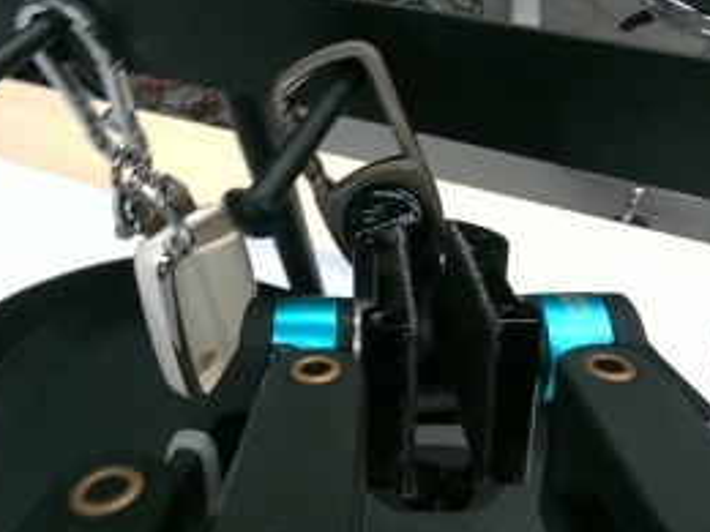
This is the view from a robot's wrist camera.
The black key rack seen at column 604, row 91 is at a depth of 9.3cm.
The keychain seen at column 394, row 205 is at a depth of 10.1cm.
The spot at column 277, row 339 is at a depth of 8.6cm.
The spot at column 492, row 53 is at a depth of 9.5cm.
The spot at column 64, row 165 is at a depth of 38.5cm.
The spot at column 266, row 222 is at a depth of 8.4cm.
